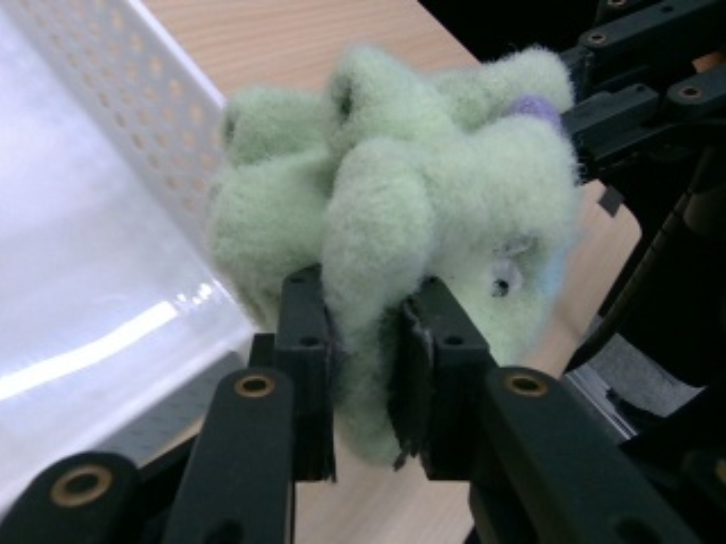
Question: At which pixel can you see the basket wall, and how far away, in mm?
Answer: (134,103), 229 mm

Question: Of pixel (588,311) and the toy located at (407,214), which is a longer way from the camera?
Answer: pixel (588,311)

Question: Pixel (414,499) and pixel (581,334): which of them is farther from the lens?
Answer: pixel (581,334)

